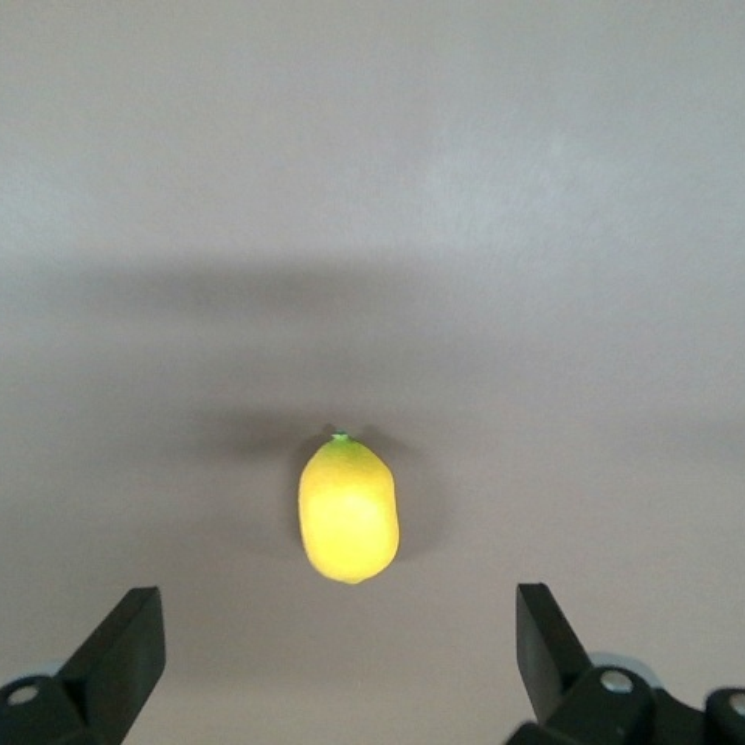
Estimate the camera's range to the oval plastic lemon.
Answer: 34.2cm
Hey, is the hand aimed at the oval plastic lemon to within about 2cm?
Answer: no
